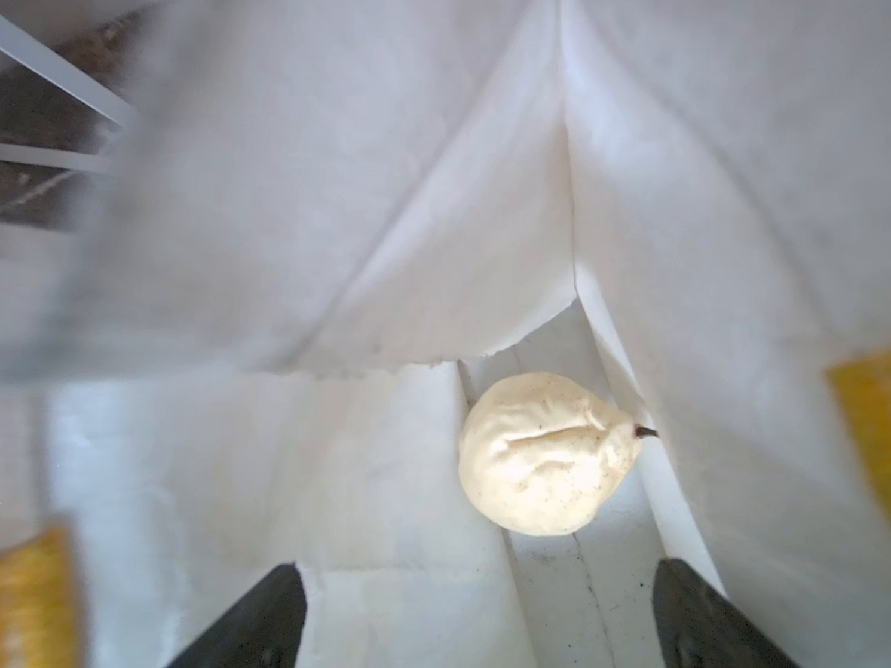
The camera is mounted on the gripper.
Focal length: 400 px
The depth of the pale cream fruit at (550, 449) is 16.9 centimeters.
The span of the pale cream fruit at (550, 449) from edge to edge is 6.8 centimeters.
